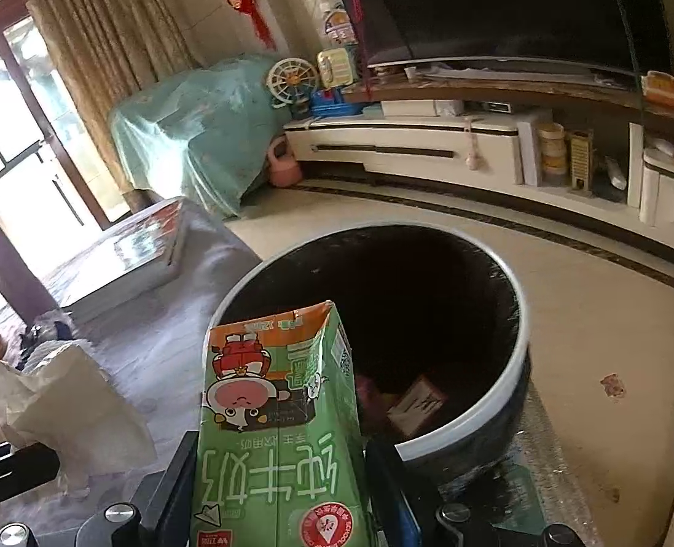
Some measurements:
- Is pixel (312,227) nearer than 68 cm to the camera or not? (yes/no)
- No.
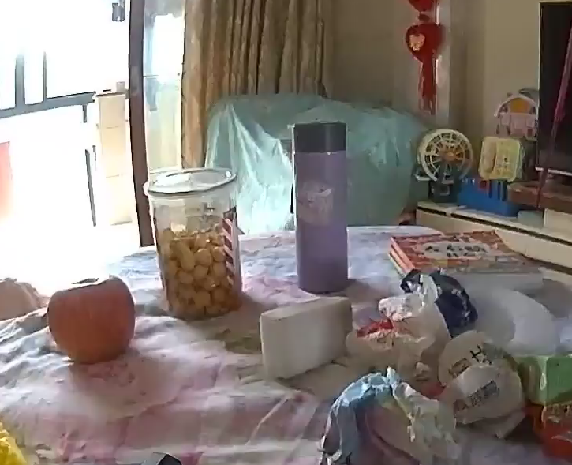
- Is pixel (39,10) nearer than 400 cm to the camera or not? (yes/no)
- Yes.
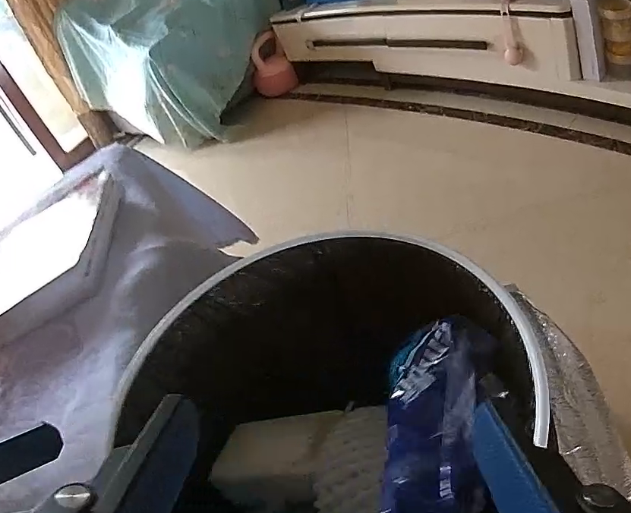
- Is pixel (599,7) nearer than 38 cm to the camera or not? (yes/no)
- No.
